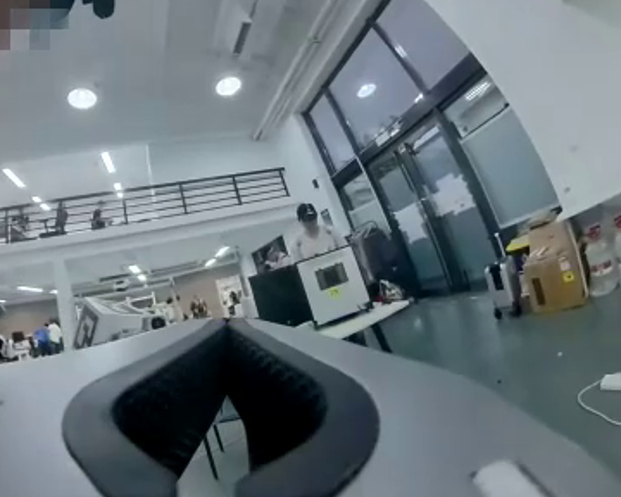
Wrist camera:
Tell me how far into the scene the point at (111,102) sits, measured from the camera. Estimated at 343 cm.
How much is the distance from the point at (307,12) to the point at (69,38)? roughly 421 cm
Taking 800 cm as the threshold, is the point at (338,125) beyond it from the camera? (yes/no) no
I want to know how far the point at (307,12) is from the camera. Its depth is about 366 cm.
Is it the case that the point at (282,123) lies farther from the camera than the point at (69,38)? (yes/no) yes
